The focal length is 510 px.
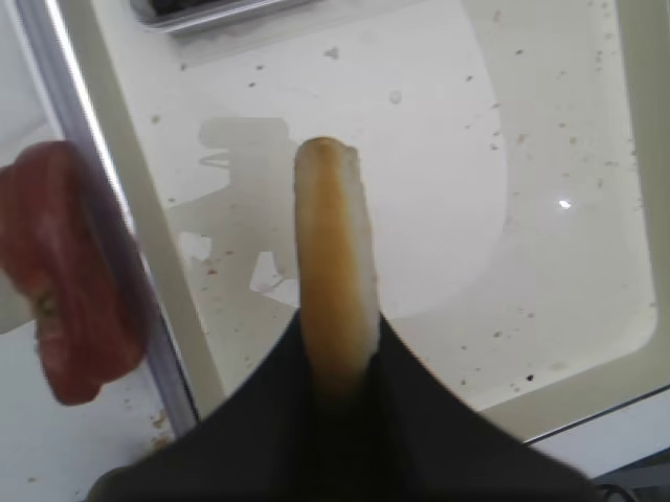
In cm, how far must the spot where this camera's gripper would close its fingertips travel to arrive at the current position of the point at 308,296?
3.0

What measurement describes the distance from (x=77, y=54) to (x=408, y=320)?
0.192 metres

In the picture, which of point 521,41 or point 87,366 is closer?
point 87,366

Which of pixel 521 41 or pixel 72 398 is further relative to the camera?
pixel 521 41

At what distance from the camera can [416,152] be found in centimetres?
24.6

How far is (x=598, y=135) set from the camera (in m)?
0.259

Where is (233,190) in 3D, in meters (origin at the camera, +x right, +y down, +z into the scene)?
(-0.047, -0.017, 0.236)

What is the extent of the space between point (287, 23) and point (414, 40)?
5.8 centimetres

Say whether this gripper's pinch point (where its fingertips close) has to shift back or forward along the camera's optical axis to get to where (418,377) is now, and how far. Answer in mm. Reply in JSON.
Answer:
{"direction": "back", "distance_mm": 36}

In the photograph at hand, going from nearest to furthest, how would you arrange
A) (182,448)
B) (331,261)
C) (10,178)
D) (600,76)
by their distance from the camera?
(182,448)
(331,261)
(10,178)
(600,76)

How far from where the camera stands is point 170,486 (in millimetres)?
54

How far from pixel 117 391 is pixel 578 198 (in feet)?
0.806

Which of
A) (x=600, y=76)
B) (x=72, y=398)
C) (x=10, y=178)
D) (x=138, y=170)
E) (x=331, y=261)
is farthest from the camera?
(x=600, y=76)

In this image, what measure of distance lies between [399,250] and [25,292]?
158mm

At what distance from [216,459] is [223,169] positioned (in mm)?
185

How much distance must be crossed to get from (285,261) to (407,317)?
0.069 meters

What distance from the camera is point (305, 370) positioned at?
3.48 inches

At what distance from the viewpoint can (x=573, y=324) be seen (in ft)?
0.909

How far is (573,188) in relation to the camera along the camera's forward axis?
0.262 meters

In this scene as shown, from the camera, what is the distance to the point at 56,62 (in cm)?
21.5

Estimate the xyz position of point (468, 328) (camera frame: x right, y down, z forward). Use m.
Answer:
(0.069, 0.053, 0.267)

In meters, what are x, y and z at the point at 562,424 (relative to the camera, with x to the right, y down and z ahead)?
(0.115, 0.100, 0.262)

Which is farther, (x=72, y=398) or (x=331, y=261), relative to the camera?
(x=72, y=398)

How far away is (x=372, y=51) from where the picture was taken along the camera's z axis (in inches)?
9.22

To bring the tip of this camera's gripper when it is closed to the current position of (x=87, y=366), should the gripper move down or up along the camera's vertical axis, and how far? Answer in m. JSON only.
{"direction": "down", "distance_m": 0.022}

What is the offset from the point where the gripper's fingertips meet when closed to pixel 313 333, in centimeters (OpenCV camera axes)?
(-0.5, -0.8, -2.5)

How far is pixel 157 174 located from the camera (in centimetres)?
22.9
